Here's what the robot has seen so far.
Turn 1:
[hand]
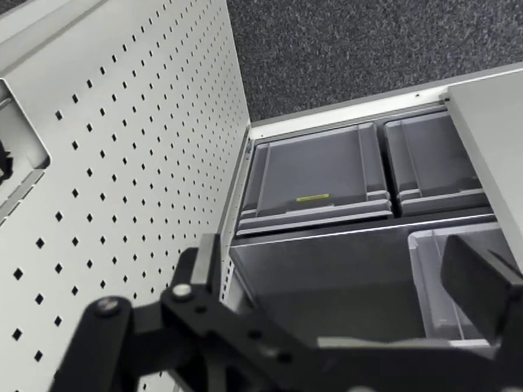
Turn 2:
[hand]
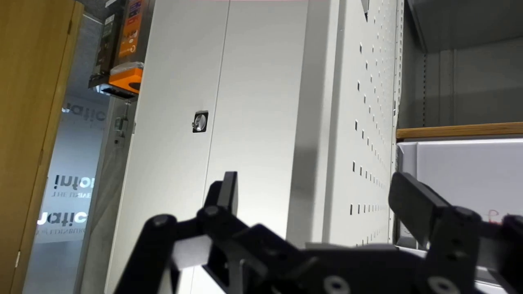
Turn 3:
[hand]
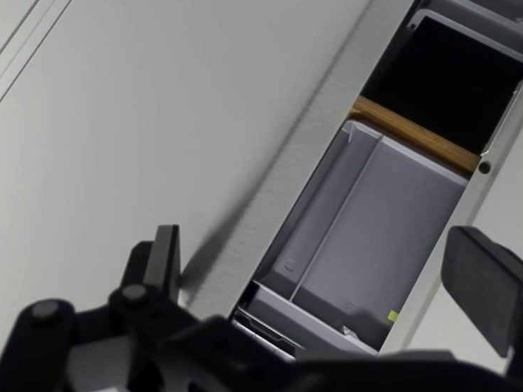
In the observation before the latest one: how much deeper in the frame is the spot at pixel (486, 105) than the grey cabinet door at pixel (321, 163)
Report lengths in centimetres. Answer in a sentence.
The spot at pixel (486, 105) is farther from the camera than the grey cabinet door at pixel (321, 163) by 96 centimetres.
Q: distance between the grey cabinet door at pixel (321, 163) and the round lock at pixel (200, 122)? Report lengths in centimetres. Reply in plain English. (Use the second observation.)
Straight-line distance, the grey cabinet door at pixel (321, 163) to the round lock at pixel (200, 122): 109 centimetres.
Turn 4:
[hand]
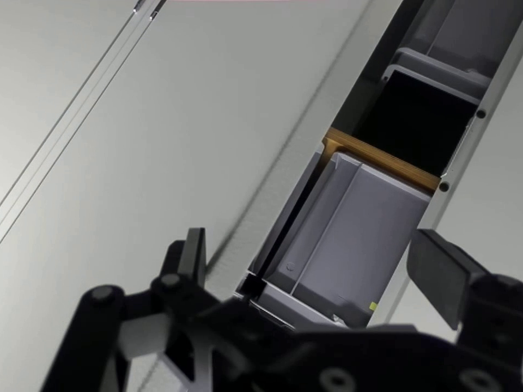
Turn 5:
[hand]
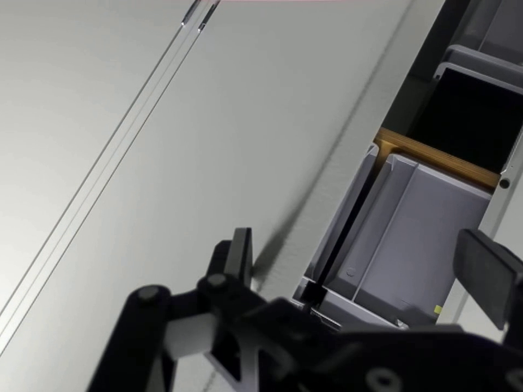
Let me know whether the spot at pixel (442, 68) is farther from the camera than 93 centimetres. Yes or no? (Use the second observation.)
Yes
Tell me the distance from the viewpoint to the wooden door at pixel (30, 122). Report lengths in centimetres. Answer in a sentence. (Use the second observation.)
Relative to the camera, the wooden door at pixel (30, 122) sits at a depth of 189 centimetres.
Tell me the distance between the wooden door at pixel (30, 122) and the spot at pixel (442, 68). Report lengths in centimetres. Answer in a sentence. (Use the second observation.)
The straight-line distance between the wooden door at pixel (30, 122) and the spot at pixel (442, 68) is 245 centimetres.
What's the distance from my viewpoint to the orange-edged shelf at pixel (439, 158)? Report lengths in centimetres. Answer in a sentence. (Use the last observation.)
From the lens, the orange-edged shelf at pixel (439, 158) is about 65 centimetres away.
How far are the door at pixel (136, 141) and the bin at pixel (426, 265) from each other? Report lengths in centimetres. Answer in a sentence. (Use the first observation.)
The door at pixel (136, 141) and the bin at pixel (426, 265) are 63 centimetres apart.
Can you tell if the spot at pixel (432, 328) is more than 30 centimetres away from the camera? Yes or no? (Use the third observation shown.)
Yes
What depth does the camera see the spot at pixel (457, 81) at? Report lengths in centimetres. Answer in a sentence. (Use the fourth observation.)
In camera coordinates, the spot at pixel (457, 81) has a depth of 73 centimetres.
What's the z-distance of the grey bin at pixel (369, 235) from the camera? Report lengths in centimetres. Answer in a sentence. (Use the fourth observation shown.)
The distance from the camera to the grey bin at pixel (369, 235) is 66 centimetres.
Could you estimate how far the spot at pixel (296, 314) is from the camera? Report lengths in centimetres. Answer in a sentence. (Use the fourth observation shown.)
Judging by eye, the spot at pixel (296, 314) is 64 centimetres from the camera.
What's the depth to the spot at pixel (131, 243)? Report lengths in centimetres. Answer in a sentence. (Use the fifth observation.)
Seen from the camera, the spot at pixel (131, 243) lies at a depth of 67 centimetres.
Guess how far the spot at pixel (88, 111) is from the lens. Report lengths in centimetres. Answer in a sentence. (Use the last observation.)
The spot at pixel (88, 111) lies at roughly 76 centimetres from the camera.
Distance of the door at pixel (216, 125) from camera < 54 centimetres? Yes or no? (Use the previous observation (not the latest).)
No
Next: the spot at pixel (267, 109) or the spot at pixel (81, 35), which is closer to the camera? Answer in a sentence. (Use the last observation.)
Looking at the spot at pixel (267, 109) and the spot at pixel (81, 35), what sits nearer the lens is the spot at pixel (267, 109).
